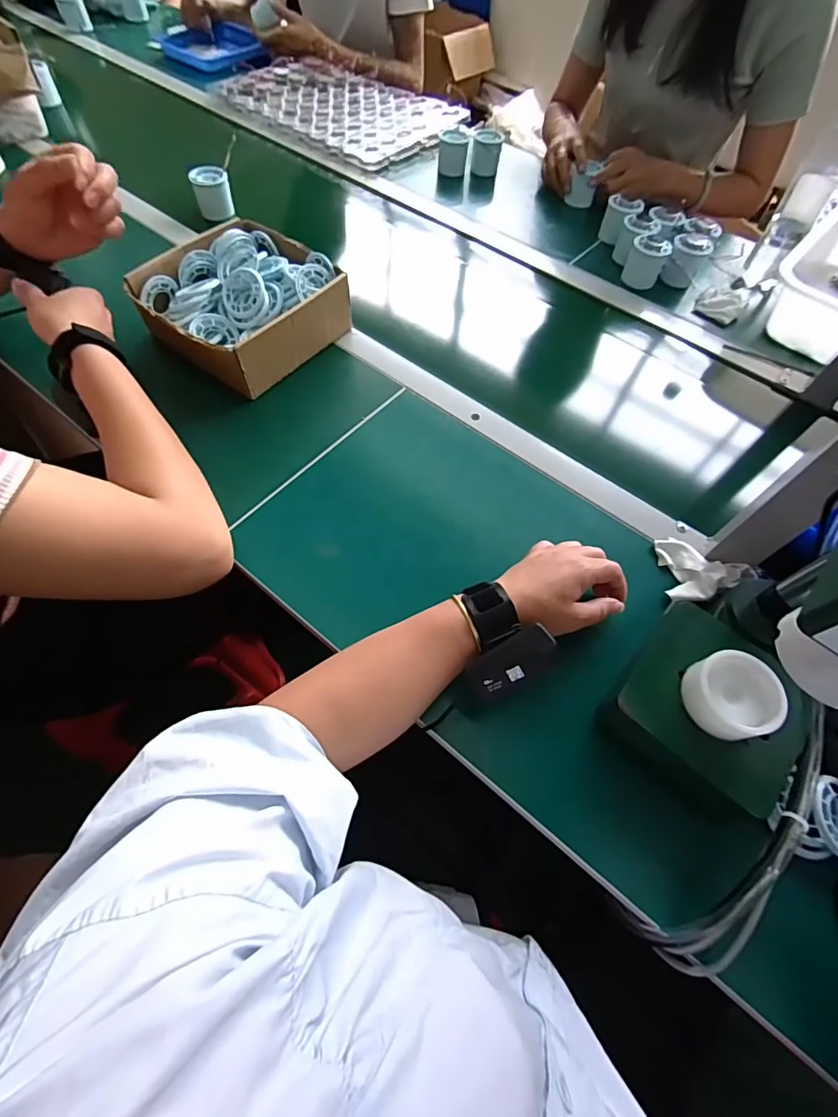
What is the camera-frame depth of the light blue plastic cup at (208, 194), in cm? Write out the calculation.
Edges: (205, 165), (218, 223)
Physical span parallel to the image plane ≈ 9.1 cm
Span in the image = √((218 − 205)² + (223 − 165)²) = 59 px
Focal length ≈ 470 px
Distance = focal length × physical span / span in the image = 470 × 9.1 / 59 = 72.5 cm
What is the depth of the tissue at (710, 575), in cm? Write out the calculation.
Edges: (657, 539), (754, 575)
Physical span parallel to the image plane ≈ 10.0 cm
Span in the image = √((754 − 657)² + (575 − 539)²) = 103 px
Distance = focal length × physical span / span in the image = 470 × 10.0 / 103 = 45.6 cm
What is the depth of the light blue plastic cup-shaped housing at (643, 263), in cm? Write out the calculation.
Edges: (659, 235), (631, 289)
Physical span parallel to the image plane ≈ 9.0 cm
Span in the image = √((659 − 631)² + (289 − 235)²) = 61 px
Distance = focal length × physical span / span in the image = 470 × 9.0 / 61 = 69.3 cm
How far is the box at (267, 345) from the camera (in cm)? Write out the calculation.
Edges: (164, 347), (306, 246)
Physical span parallel to the image plane ≈ 21.5 cm
Span in the image = √((306 − 164)² + (347 − 246)²) = 174 px
Distance = focal length × physical span / span in the image = 470 × 21.5 / 174 = 58.1 cm
